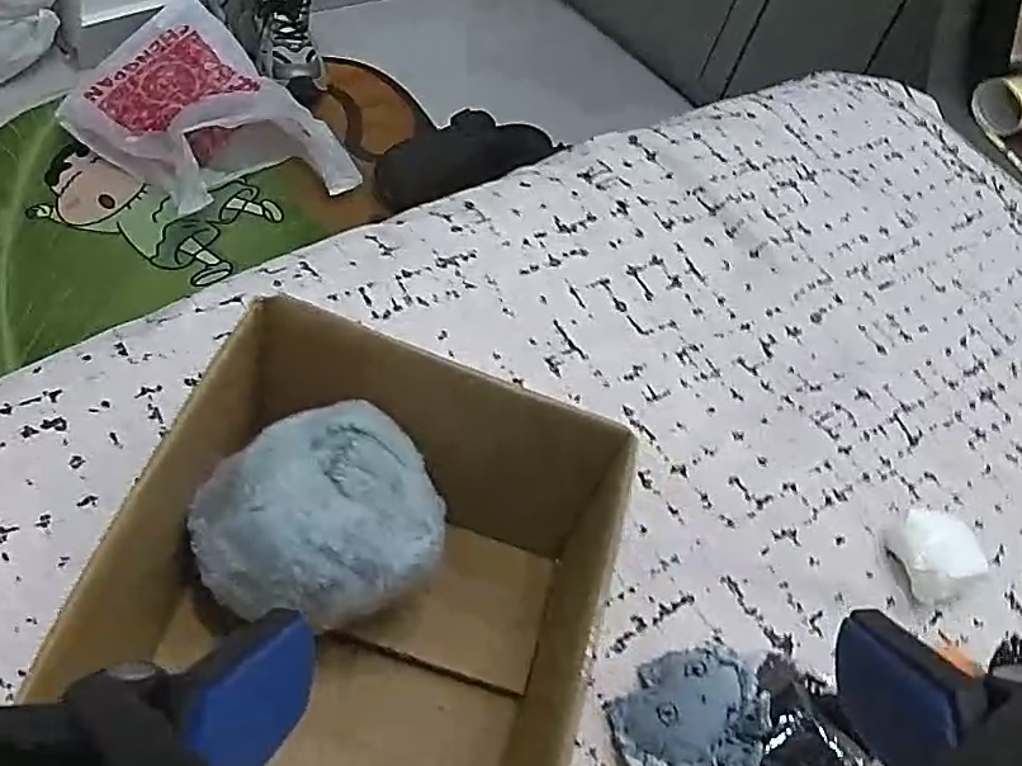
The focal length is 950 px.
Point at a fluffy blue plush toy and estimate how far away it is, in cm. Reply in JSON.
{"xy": [322, 523], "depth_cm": 30.8}
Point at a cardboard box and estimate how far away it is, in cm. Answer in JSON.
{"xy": [429, 751], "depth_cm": 34.0}
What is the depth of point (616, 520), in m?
0.319
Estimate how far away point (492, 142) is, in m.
1.247
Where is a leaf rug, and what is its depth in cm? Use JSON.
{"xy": [41, 247], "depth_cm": 98.5}
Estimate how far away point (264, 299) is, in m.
0.341
